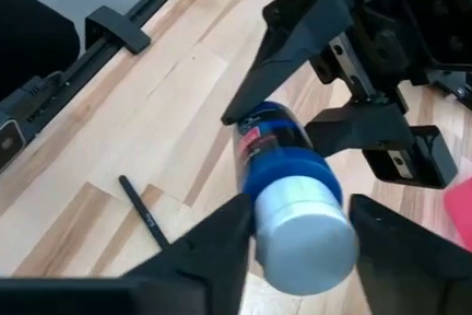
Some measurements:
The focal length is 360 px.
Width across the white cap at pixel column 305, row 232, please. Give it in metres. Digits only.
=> 0.025
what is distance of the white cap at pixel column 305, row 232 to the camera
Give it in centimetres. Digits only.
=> 8.8
